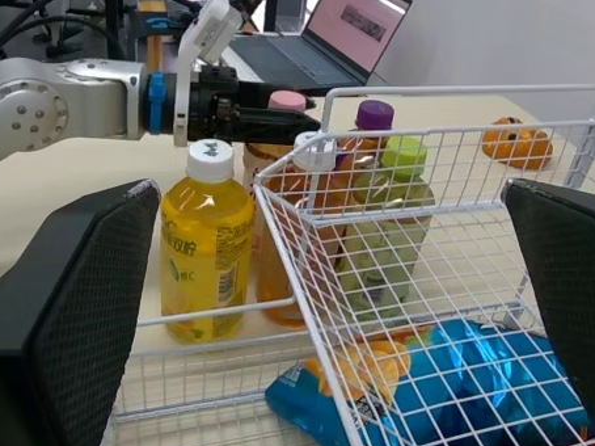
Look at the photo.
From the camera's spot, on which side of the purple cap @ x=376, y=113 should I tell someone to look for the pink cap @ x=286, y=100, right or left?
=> Left
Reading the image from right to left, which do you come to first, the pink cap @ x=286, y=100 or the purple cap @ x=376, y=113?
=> The purple cap
